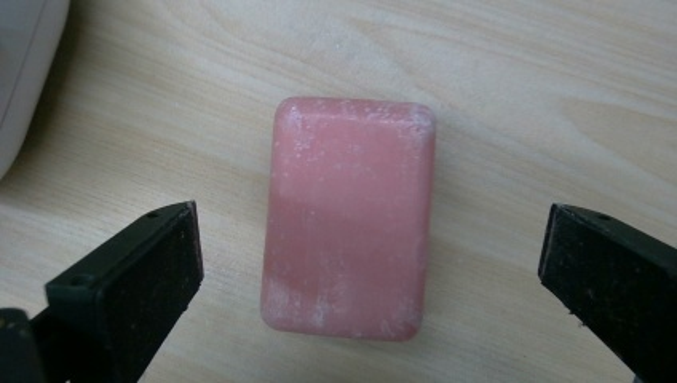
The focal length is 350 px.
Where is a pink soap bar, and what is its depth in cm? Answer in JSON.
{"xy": [347, 235], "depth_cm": 10.8}
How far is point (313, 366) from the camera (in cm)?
13.8
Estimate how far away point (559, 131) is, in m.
0.132
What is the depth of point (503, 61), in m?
0.133
